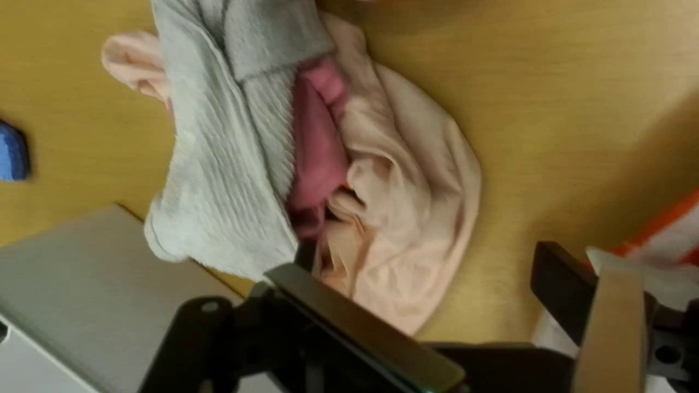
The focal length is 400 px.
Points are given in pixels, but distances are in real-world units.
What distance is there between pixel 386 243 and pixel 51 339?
269mm

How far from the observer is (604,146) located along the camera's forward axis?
0.265 metres

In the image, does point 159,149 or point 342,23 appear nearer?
point 342,23

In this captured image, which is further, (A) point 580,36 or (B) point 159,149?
(B) point 159,149

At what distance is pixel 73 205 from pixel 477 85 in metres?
0.472

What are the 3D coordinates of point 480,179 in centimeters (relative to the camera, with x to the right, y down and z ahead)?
(9.3, -1.4, 29.0)

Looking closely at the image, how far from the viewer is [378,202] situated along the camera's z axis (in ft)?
0.836

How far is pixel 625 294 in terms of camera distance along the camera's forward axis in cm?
11.7

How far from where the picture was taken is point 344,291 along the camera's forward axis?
0.353m

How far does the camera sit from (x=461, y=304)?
1.148 ft

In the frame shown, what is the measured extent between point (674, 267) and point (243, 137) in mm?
265

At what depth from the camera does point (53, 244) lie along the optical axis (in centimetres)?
36.5

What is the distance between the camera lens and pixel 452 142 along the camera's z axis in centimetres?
27.9

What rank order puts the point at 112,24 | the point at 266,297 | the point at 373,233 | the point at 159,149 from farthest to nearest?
the point at 159,149
the point at 112,24
the point at 373,233
the point at 266,297

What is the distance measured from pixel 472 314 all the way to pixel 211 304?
0.295 m

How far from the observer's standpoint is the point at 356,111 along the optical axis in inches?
10.78

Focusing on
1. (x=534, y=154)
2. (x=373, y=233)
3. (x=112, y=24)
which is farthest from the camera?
(x=112, y=24)

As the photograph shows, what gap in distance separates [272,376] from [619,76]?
264mm

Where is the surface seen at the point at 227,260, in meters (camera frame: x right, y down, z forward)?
(-0.094, 0.047, 0.305)

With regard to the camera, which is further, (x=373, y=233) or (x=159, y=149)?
(x=159, y=149)

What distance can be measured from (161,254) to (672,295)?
1.121 feet

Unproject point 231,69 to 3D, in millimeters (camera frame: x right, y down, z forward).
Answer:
(-75, -80, 248)

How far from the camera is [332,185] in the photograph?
10.90 inches
